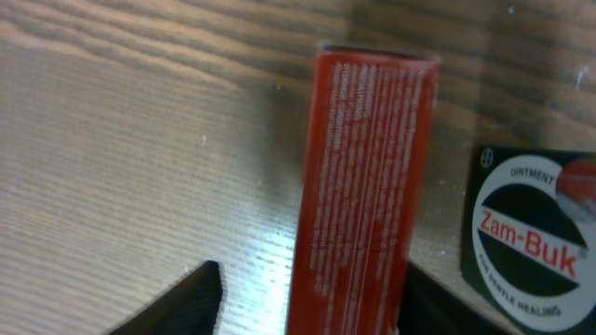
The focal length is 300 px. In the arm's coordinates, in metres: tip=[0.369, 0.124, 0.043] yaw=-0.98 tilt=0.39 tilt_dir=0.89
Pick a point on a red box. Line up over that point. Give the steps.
Red box: at (375, 85)
Spot straight below the gripper: (297, 275)
Gap right in the image ≈ 0.020 m
Gap up in the image ≈ 0.054 m
Image right, in the arm's axes = (cos(yaw), sin(yaw)) = (cos(-0.98), sin(-0.98)) = (0.557, -0.830)
Image up, in the arm's axes = (-sin(yaw), cos(yaw)) = (0.830, 0.557)
Move = gap right × image right + gap up × image up = 0.020 × (0.557, -0.830) + 0.054 × (0.830, 0.557) = (0.056, 0.013) m
Target = tip + move = (0.369, 0.124) + (0.056, 0.013) = (0.425, 0.137) m
Distance to move = √(0.056² + 0.013²) = 0.057 m
Lined up before the move (within 0.02 m)? 0.057 ≥ 0.02, so no
